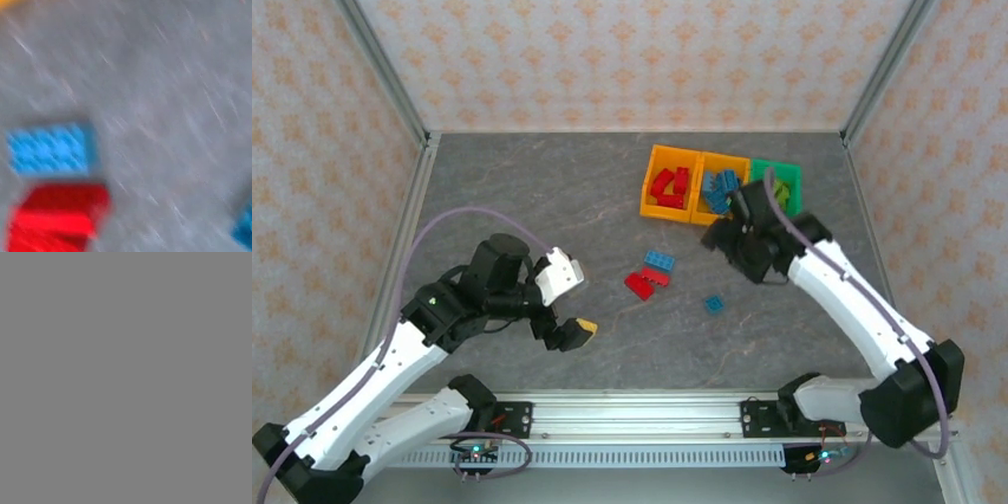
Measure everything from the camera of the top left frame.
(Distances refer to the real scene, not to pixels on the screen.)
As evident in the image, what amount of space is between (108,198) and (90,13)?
13.4cm

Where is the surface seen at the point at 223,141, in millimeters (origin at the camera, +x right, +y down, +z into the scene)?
(64, 10, 250)

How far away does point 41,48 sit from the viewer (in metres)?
0.302

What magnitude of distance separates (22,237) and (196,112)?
0.543 ft

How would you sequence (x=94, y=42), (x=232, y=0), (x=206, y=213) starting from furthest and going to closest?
1. (x=94, y=42)
2. (x=206, y=213)
3. (x=232, y=0)

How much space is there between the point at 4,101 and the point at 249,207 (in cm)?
20.8

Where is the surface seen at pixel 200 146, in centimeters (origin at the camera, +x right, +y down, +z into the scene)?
(5.0, 1.3, 25.7)

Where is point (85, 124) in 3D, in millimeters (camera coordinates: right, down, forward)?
(-30, -1, 291)

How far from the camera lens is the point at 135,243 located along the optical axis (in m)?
0.285

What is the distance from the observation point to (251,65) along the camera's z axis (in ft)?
0.783

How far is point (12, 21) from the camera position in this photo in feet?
1.018

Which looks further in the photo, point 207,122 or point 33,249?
point 33,249

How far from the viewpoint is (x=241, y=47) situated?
0.240m

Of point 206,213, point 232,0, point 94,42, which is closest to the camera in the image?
point 232,0

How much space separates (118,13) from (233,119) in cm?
10.8

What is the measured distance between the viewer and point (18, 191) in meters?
0.326

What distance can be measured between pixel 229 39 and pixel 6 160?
20.2cm

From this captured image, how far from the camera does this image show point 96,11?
279mm

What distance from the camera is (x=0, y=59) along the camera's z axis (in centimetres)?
31.9

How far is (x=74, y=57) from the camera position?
29.1cm

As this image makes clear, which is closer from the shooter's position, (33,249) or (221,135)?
(221,135)

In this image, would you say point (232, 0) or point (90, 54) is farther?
point (90, 54)

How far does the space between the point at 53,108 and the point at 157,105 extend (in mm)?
85
